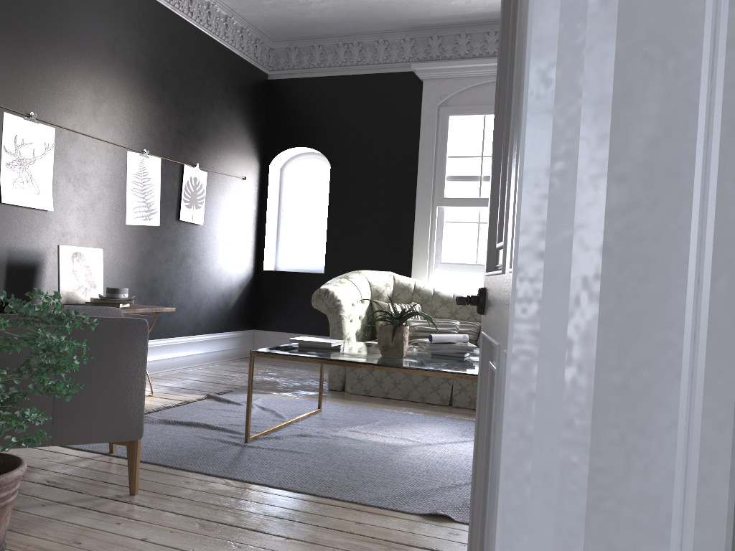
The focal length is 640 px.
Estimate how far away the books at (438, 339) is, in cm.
425.4
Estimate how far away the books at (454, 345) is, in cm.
423.5
